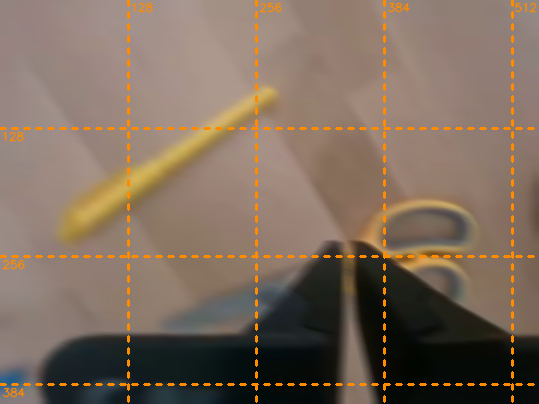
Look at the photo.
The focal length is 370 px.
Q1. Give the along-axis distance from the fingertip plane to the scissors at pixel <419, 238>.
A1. 11.3 cm

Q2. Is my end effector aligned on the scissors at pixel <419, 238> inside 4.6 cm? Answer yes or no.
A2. No

